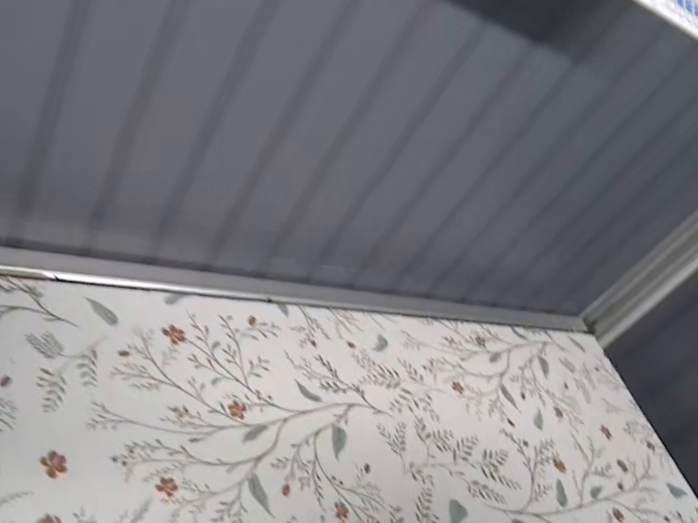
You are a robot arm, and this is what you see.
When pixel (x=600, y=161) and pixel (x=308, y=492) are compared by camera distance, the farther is pixel (x=600, y=161).
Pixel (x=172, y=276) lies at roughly 0.56 m from the camera.
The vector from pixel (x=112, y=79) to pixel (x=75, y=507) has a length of 0.26 m.
